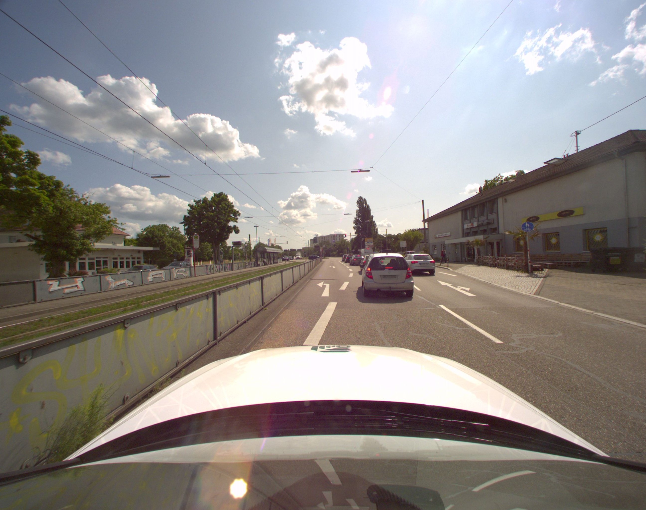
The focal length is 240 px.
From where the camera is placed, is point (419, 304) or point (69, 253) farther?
point (69, 253)

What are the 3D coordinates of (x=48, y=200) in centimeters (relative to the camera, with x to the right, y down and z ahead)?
(-1906, -357, 1652)

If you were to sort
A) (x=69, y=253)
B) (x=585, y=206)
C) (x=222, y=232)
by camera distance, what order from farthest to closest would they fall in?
1. (x=222, y=232)
2. (x=69, y=253)
3. (x=585, y=206)

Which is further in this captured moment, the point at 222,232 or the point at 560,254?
the point at 222,232

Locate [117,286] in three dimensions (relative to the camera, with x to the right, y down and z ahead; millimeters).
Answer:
(-11014, 1675, 12646)

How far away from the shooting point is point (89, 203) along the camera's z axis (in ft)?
75.4

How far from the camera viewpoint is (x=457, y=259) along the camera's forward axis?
1197 inches

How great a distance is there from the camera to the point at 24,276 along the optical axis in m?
23.5

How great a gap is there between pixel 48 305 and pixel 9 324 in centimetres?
242

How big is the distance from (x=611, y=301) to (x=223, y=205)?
44.0 m

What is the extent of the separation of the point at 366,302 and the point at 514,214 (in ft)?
73.2

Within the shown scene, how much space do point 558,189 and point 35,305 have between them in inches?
1187

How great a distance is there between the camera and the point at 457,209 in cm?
3104

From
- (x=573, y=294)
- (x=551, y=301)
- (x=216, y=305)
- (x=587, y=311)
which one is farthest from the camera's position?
(x=573, y=294)

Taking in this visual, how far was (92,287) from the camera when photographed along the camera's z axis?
11.3 metres

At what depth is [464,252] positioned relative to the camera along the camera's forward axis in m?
30.6

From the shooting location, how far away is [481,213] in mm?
27183

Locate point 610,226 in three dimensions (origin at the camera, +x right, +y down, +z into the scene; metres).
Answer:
(17.36, -1.61, 14.83)

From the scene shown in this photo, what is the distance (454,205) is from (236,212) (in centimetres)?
3820

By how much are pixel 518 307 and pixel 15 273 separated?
39.4 m

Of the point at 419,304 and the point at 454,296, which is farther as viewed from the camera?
the point at 454,296

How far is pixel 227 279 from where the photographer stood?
18509 mm

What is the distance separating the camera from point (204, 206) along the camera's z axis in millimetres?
41264
